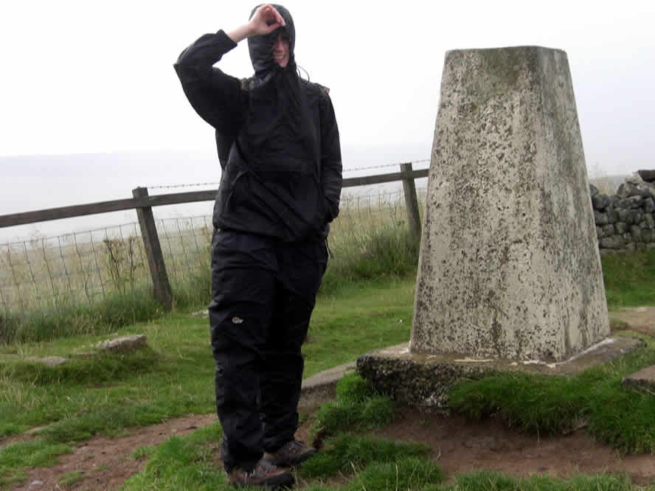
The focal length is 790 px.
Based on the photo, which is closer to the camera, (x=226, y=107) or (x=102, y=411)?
(x=226, y=107)

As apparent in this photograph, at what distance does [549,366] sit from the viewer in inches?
156

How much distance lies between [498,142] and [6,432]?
13.7ft

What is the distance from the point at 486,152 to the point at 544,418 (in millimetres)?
1417

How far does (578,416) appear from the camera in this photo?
3608 mm

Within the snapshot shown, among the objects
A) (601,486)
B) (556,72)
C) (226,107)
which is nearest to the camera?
(601,486)

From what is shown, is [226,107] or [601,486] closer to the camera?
[601,486]

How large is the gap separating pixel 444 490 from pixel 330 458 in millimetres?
808

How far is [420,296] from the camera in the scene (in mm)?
4430

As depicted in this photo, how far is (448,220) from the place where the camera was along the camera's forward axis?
4299 millimetres

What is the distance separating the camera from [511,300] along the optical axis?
161 inches

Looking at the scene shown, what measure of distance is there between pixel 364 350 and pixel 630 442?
456 cm

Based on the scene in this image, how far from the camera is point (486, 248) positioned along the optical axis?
4160 millimetres

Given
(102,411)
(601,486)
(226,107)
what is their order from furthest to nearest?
(102,411)
(226,107)
(601,486)

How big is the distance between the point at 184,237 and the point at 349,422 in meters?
8.06

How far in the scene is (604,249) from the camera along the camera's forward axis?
36.5 feet

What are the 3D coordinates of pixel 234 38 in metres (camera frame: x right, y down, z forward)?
(-0.42, -0.93, 3.55)

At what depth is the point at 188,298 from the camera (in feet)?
33.1

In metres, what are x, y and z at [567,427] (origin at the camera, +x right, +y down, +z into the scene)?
(1.11, 0.84, 3.62)

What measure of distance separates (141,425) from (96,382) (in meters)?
1.36

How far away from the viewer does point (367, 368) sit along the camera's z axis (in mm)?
4427

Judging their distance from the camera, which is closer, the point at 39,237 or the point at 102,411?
the point at 102,411

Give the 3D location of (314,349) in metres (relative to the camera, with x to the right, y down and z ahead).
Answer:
(-0.13, 1.05, 7.95)
